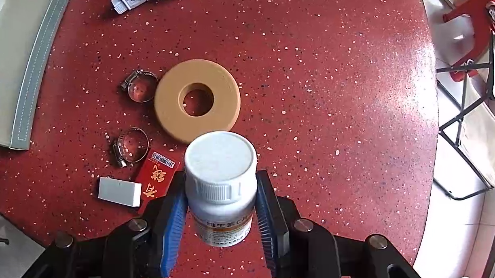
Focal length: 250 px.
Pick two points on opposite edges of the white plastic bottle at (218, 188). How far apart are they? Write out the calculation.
True size ≈ 3.0 cm
Opposite edges: (185, 189), (257, 188)
Size in pixels = √((257 - 185)² + (189 - 188)²) = 72 px
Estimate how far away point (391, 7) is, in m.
0.270
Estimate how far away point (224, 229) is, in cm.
10.7
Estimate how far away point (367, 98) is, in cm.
24.7
